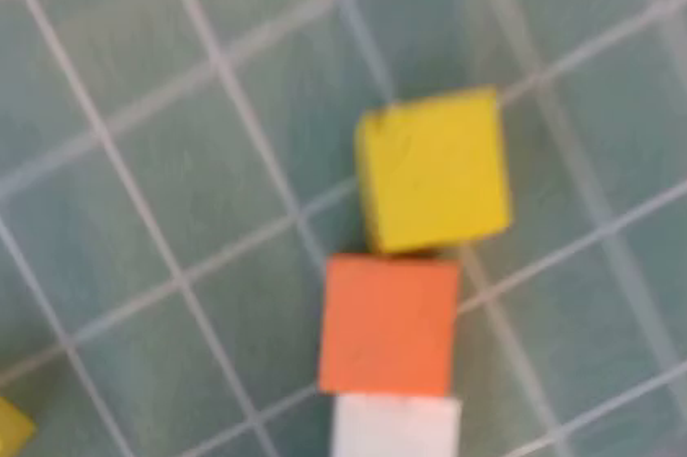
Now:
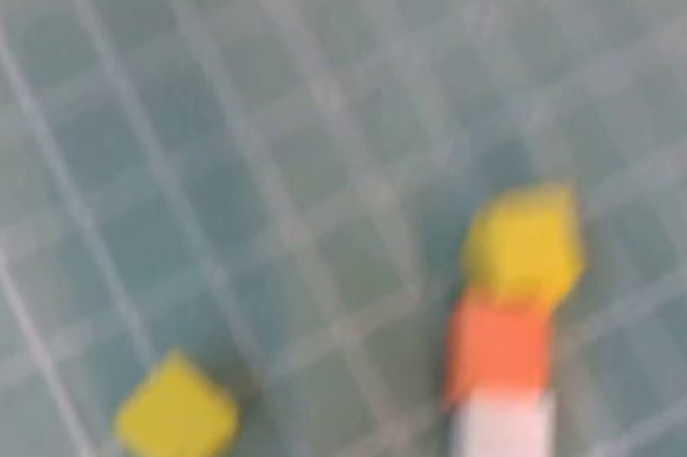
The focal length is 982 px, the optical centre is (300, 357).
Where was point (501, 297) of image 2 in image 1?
[395, 243]
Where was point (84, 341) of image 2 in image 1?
out of view
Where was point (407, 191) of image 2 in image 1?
[275, 55]
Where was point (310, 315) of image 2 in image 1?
[135, 256]
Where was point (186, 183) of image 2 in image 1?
out of view
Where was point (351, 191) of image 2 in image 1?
[191, 59]
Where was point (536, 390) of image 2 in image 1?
[435, 388]
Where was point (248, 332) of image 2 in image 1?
[48, 283]
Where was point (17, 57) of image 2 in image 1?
out of view
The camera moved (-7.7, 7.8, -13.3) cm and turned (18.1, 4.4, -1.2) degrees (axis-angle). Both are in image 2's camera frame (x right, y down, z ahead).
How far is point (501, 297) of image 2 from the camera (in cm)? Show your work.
Match in image 1: (395, 243)
Lens distortion: small
Corrected for the turn = (395, 243) rotated by (-18.1, -4.4, 1.2) degrees = (319, 558)
Parallax in y = 558 - 297 = 261 px
Pixels from centre = 558 - 357 = 201 px
Depth = (focal length * move down - pixels from centre * move ahead) / parallax = (982 * 7.8 - 201 * (-13.3)) / 261 = (7659.6 - (-2673.3)) / 261 = 10332.9 / 261 = 39.6 cm
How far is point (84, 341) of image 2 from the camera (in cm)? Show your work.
Match in image 1: out of view, so can't triangulate
Depth by eye ~ 40.8 cm
